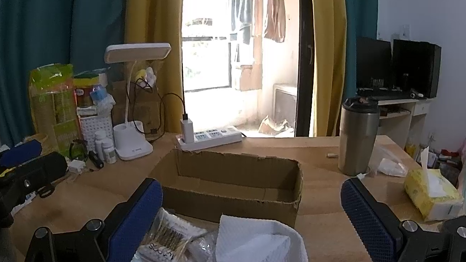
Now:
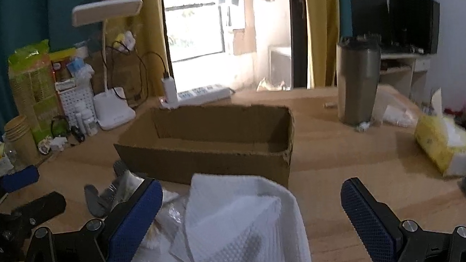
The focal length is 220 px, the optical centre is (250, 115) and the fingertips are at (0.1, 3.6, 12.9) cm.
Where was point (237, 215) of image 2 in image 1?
[256, 249]
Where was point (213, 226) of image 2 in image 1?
[237, 257]
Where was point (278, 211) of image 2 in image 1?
[288, 247]
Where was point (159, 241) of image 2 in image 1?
out of view
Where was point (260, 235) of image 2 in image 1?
out of view
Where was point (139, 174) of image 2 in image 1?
[169, 211]
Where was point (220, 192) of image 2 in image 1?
[243, 231]
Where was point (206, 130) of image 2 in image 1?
[224, 174]
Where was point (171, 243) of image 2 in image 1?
out of view
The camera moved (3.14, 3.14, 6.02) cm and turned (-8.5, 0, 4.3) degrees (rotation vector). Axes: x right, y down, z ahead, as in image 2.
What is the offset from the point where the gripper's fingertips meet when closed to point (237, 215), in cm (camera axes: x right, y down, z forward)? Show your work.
Match in image 1: (256, 249)
Lens distortion: too large to triangulate
Estimated depth ≈ 19.3 cm
Right of the camera ≈ -1.3 cm
Down from the camera ≈ 9.5 cm
Offset = (right, down, depth) - fingertips = (-1.3, 9.5, 19.3) - (0.1, 3.6, 12.9) = (-1.4, 5.9, 6.4) cm
If I closed now, would that point be between the fingertips? no
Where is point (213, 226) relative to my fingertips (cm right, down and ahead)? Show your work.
Match in image 1: (237, 257)
Lens distortion: too large to triangulate
Estimated depth ≈ 18.3 cm
Right of the camera ≈ -3.5 cm
Down from the camera ≈ 10.3 cm
Offset = (right, down, depth) - fingertips = (-3.5, 10.3, 18.3) - (0.1, 3.6, 12.9) = (-3.6, 6.7, 5.4) cm
If I closed now, would that point be between the fingertips? no
